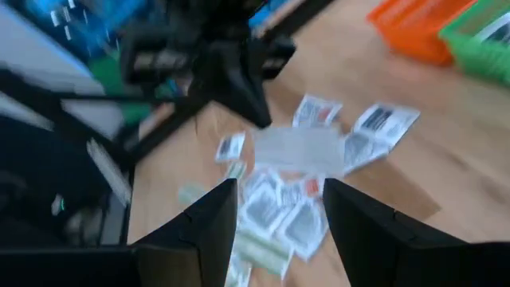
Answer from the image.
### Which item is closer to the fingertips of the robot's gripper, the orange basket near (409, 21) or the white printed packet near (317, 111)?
the white printed packet

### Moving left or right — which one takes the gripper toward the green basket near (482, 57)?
right

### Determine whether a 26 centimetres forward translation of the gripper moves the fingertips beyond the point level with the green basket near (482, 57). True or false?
true

